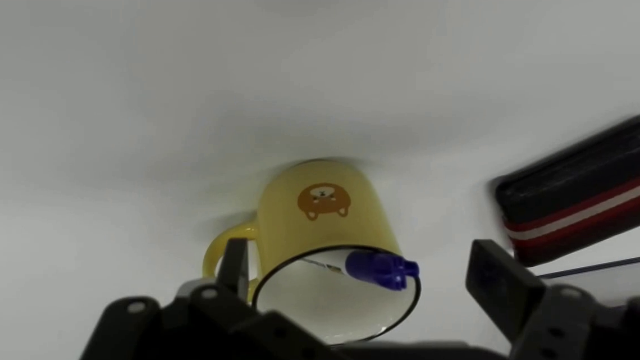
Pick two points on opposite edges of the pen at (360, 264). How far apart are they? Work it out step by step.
True span ≈ 1.6 cm
Edge pixels: (356, 279), (365, 250)
Span in the image = √((365 − 356)² + (279 − 250)²) = 30 px
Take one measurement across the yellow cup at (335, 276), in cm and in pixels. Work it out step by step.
True span ≈ 11.4 cm
Edge pixels: (259, 201), (388, 329)
Span in the image = √((388 − 259)² + (329 − 201)²) = 182 px
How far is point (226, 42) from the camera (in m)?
0.22
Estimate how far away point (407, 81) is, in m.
0.24
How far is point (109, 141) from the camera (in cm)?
25.2
